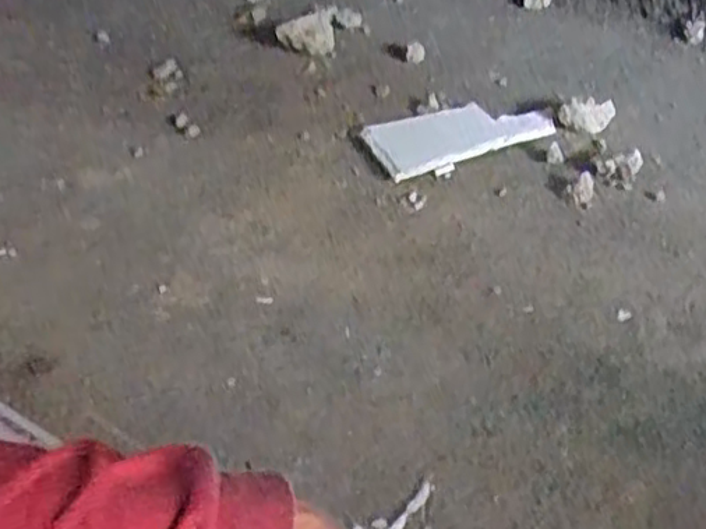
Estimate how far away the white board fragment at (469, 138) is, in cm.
97.9
